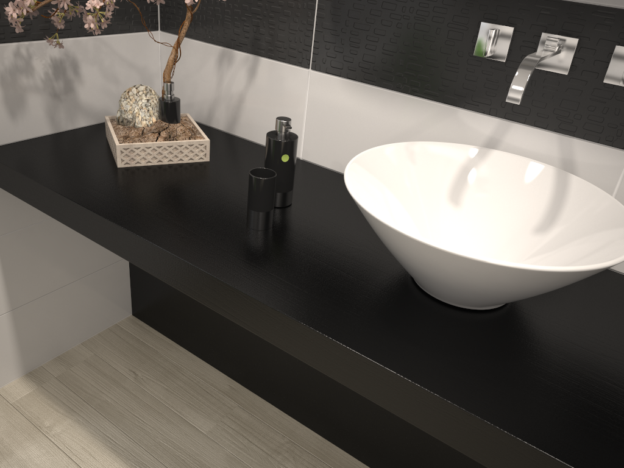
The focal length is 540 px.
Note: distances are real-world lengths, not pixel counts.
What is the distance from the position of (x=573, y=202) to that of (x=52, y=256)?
62.9 inches

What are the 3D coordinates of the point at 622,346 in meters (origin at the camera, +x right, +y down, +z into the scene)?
(0.58, 0.25, 1.02)

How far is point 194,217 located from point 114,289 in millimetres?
1003

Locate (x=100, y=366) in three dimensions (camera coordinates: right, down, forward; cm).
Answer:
(-77, 55, 198)

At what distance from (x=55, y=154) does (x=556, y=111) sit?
4.35 ft

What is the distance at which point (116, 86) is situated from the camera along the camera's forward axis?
181cm

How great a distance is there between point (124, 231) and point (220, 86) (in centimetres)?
75

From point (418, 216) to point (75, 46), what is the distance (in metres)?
1.16

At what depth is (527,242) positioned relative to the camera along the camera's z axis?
118 cm

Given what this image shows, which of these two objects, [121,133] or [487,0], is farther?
[121,133]

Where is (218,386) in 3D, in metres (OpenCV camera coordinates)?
(-0.34, 0.62, 1.95)

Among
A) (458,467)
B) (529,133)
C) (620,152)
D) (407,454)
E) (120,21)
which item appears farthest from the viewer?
(120,21)

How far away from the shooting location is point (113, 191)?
1.37m

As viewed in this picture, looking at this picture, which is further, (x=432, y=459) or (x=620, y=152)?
(x=432, y=459)

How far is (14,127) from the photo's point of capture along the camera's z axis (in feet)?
5.15

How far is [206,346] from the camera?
79.2 inches

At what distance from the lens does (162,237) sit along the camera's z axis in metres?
1.19

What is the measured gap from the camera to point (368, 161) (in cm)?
119

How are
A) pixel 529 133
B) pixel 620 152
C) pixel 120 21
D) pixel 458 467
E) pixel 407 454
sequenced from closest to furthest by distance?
pixel 620 152 → pixel 529 133 → pixel 458 467 → pixel 407 454 → pixel 120 21

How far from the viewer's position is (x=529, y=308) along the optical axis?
1.10 m

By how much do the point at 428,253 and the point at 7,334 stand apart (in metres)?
1.54

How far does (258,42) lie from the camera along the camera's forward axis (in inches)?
65.0

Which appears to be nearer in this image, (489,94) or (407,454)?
(489,94)
